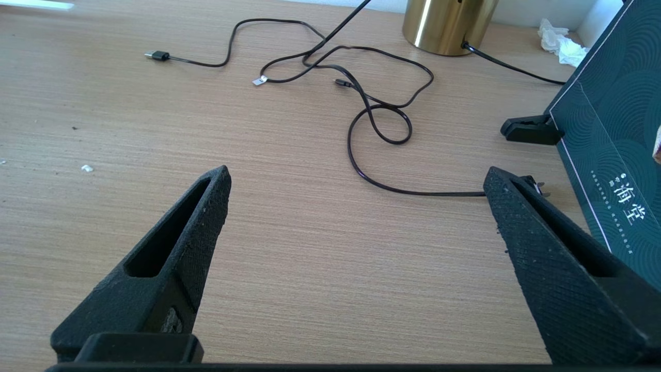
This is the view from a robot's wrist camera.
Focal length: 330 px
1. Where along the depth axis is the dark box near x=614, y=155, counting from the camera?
0.295 m
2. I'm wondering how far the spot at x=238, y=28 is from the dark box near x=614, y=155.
0.474 m
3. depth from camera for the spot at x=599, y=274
0.077 m
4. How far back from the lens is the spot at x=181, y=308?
0.078 m
